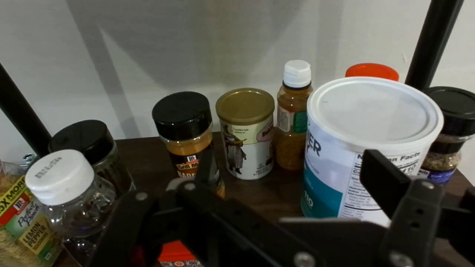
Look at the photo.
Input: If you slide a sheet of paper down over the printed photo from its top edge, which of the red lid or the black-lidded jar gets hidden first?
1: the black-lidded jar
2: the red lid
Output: 2: the red lid
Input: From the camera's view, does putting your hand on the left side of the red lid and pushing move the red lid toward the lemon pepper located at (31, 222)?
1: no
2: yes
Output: 1: no
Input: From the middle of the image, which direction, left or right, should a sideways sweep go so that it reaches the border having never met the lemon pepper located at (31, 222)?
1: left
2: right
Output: 2: right
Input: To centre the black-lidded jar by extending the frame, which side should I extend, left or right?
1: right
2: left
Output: 1: right
